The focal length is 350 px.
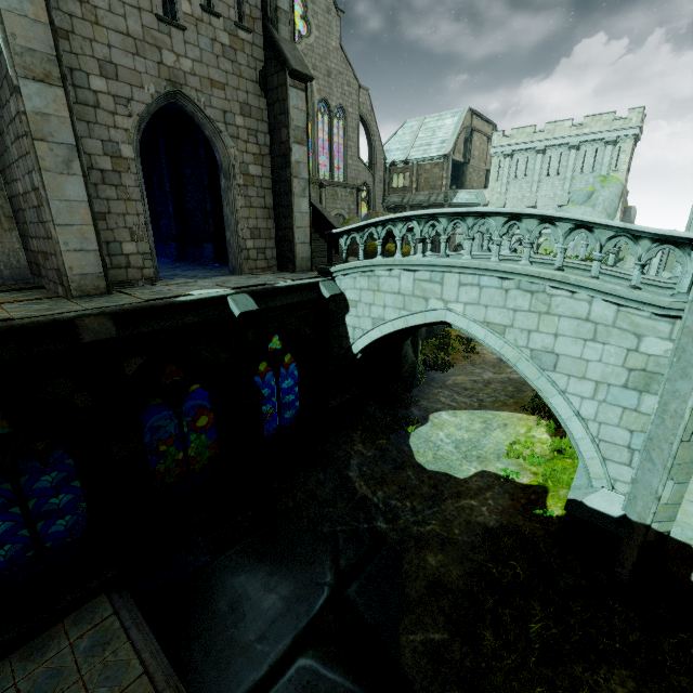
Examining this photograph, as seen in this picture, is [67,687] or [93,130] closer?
[67,687]

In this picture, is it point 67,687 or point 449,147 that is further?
point 449,147

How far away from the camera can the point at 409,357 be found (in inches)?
582

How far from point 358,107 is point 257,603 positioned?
135ft

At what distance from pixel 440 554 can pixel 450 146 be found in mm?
45663

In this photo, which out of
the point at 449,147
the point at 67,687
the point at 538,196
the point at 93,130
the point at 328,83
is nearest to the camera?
the point at 67,687

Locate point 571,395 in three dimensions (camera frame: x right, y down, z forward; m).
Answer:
(5.01, 1.10, 7.73)

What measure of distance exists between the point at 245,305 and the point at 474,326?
579 cm

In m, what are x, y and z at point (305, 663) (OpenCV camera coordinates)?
(-0.79, 6.17, 6.75)

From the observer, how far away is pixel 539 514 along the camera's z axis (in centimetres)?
934

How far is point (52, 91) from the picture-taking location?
22.3ft

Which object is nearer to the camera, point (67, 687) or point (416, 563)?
point (67, 687)

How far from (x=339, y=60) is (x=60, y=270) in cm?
3601

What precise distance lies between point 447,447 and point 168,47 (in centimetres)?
1475

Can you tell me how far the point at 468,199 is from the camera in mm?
42969

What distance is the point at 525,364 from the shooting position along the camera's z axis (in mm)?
8172

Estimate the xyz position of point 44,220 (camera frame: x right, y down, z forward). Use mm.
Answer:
(-6408, -2681, 7363)

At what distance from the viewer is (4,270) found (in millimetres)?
9414

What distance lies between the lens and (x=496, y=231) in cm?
808

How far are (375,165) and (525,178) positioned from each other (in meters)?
17.4

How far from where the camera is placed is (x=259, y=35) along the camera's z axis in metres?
10.7

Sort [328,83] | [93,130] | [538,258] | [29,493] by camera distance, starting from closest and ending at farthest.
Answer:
[93,130]
[538,258]
[29,493]
[328,83]

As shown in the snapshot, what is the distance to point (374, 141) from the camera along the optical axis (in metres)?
38.3
